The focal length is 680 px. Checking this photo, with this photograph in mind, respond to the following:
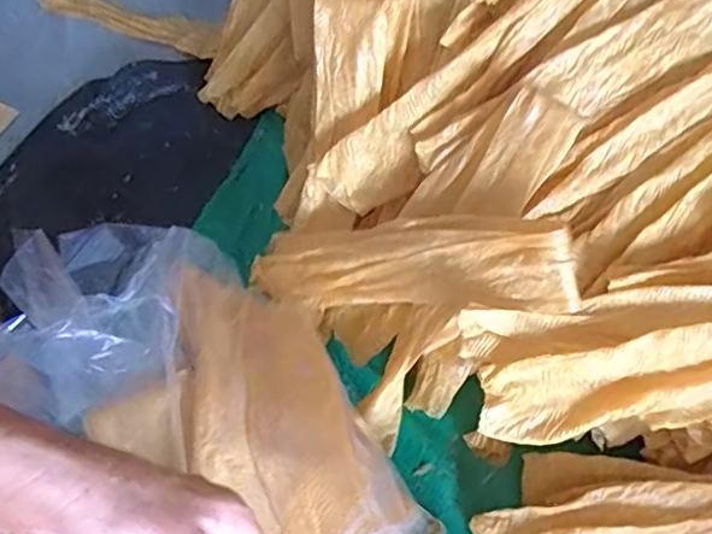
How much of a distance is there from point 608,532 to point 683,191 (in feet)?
0.974

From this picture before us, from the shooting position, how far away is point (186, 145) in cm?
85.8

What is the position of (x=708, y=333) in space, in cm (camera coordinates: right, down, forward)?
(25.9, 4.9, 50.5)

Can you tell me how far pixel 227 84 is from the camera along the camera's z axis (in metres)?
0.828

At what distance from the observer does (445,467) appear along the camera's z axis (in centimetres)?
67.4

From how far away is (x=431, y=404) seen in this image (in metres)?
0.687

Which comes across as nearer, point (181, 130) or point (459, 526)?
point (459, 526)

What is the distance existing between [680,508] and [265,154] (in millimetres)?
569

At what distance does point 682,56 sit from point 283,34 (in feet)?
1.373

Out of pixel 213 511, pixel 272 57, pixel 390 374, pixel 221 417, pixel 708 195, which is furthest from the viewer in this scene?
pixel 272 57

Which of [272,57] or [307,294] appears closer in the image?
[307,294]

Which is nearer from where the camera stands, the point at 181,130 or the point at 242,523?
the point at 242,523

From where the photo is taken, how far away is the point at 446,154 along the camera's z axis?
1.984ft

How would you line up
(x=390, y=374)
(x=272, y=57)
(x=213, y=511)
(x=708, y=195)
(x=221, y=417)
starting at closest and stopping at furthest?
(x=213, y=511), (x=221, y=417), (x=708, y=195), (x=390, y=374), (x=272, y=57)

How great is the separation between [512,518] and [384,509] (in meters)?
0.211

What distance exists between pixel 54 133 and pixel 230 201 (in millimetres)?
255

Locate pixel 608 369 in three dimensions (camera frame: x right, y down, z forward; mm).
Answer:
(194, 78, 527)

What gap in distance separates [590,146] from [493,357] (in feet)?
0.638

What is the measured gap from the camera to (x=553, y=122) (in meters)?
0.552

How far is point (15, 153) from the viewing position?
2.841 feet

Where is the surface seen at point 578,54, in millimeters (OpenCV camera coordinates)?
(186, -177, 571)

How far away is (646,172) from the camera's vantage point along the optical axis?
567mm

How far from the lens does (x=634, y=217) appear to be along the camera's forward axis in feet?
1.842
